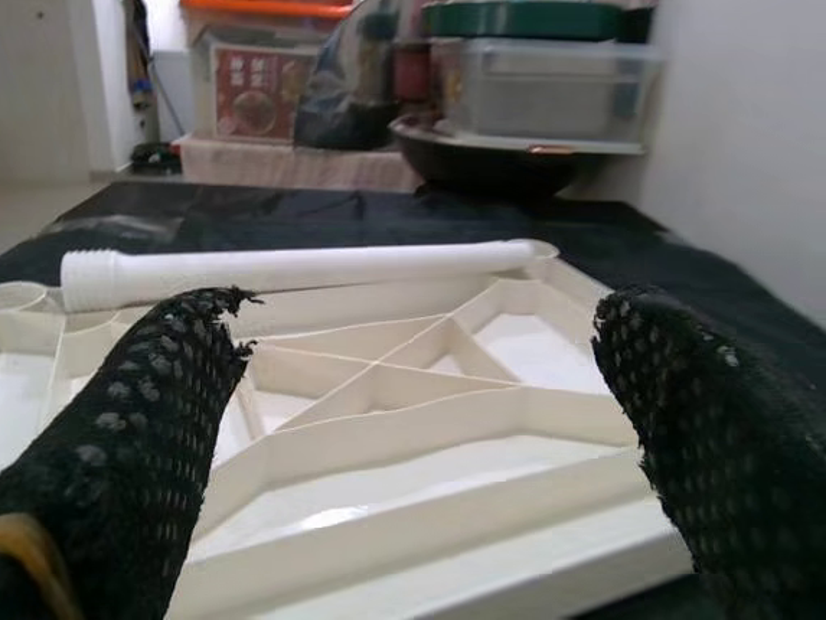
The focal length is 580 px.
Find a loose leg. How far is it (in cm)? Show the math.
Position in the image: (297, 273)
Edges: (60, 283), (555, 248)
Size in the image = sqrt((555 - 60)^2 + (283 - 248)^2) = 496 px
Actual size: about 42.1 cm
Depth = focal length * actual size / size in the image = 580 * 42.1 / 496 = 49.2 cm
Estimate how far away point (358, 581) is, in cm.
23.5
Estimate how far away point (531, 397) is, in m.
0.337
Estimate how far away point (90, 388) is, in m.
0.070
